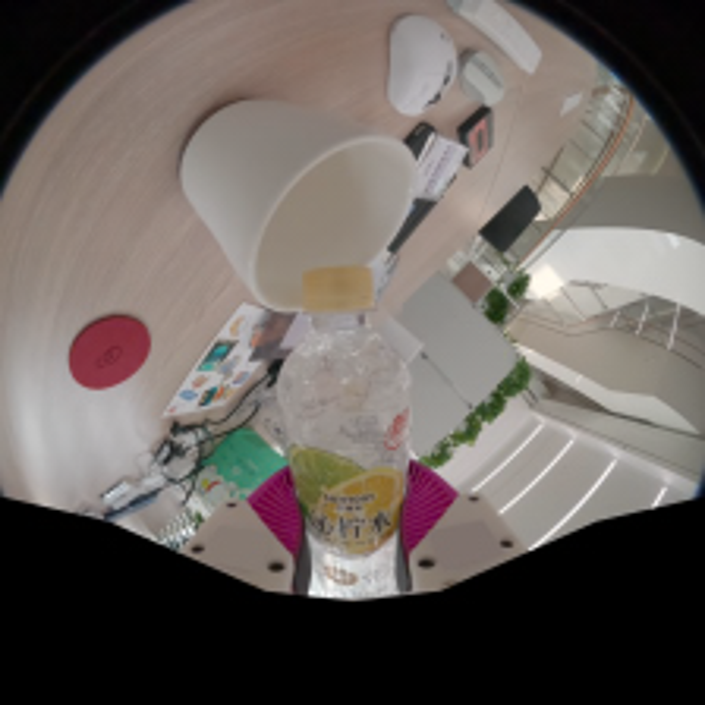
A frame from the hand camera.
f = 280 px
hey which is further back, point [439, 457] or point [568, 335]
point [568, 335]
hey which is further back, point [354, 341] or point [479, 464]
point [479, 464]
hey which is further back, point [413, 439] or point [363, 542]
point [413, 439]
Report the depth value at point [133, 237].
0.12 m
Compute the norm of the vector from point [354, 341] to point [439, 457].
3.28 m
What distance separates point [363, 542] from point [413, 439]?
2.97 m
